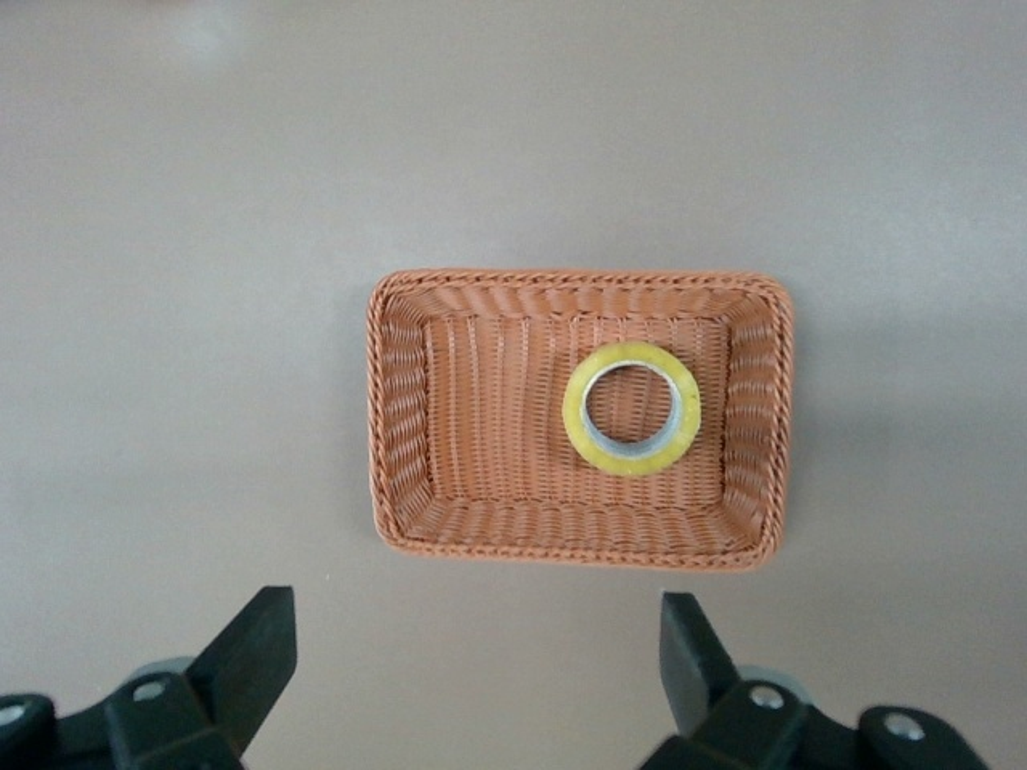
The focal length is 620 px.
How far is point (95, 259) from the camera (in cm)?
59.7
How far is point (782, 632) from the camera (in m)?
0.570
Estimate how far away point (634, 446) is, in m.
0.543
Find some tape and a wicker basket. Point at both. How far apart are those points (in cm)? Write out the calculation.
Tape: pixel (621, 457), depth ≈ 52.1 cm
Wicker basket: pixel (478, 477), depth ≈ 58.6 cm
Difference across the image ≈ 12.6 cm
Depth difference = 58.6 - 52.1 = 6.5 cm
Total distance = √(difference across the image² + depth difference²) = √(12.6² + 6.5²) = 14.2 cm
